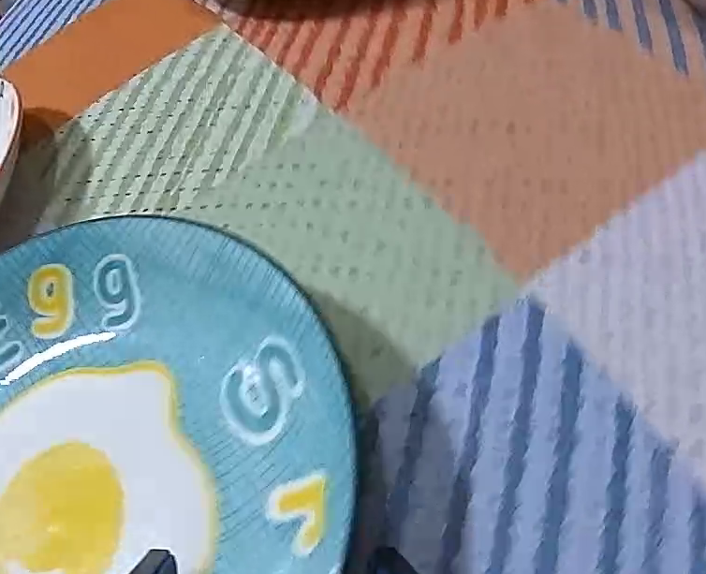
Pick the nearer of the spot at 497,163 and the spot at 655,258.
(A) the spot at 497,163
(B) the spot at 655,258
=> B
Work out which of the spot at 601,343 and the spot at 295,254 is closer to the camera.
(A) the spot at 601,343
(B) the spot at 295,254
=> A
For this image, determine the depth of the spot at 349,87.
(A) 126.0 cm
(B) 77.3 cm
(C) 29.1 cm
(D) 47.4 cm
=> C
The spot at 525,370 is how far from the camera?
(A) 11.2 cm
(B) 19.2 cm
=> B
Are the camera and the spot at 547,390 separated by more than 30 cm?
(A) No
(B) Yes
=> A
